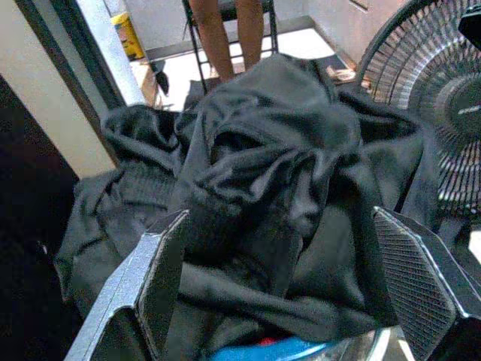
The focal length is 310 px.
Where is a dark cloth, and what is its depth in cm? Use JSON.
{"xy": [281, 162], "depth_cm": 20.4}
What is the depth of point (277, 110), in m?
0.241
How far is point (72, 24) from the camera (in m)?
0.861
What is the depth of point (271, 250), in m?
0.193
